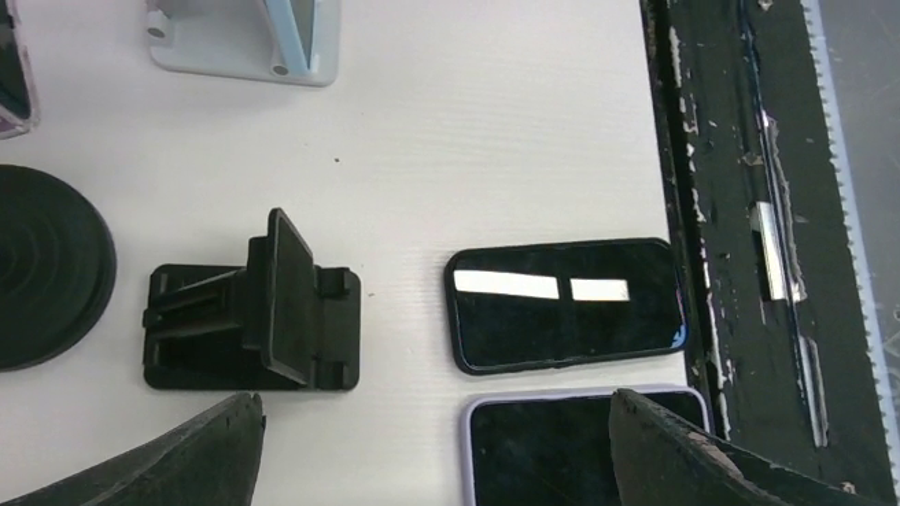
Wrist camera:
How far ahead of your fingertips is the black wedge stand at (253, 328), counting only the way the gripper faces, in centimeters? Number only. 7.5
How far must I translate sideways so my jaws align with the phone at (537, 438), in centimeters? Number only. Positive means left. -5.6
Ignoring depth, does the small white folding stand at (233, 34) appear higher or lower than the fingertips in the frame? higher
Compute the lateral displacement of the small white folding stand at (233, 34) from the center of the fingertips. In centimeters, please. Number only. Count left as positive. 12.1
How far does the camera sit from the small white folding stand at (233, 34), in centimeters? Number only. 35.1
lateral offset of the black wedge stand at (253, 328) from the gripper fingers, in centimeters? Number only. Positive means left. 7.5
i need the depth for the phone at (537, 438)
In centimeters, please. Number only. 33.9
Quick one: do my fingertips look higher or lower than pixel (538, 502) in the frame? higher
